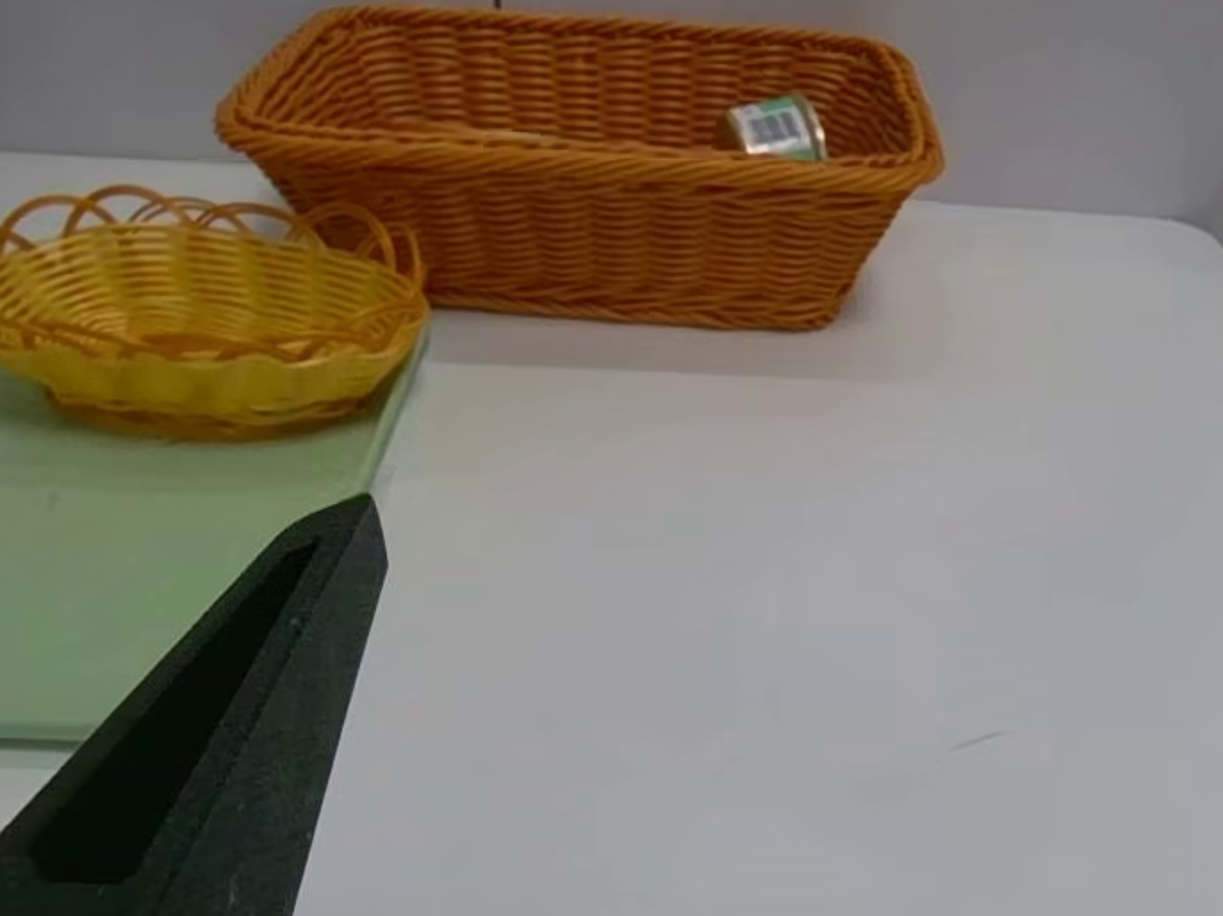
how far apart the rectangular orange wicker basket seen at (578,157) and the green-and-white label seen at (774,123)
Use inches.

4.9 in

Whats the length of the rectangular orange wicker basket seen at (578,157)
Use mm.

267 mm

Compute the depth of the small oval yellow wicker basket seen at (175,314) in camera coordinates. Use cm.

46.2 cm

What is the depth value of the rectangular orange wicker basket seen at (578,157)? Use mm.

438 mm

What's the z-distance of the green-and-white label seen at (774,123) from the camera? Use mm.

524 mm

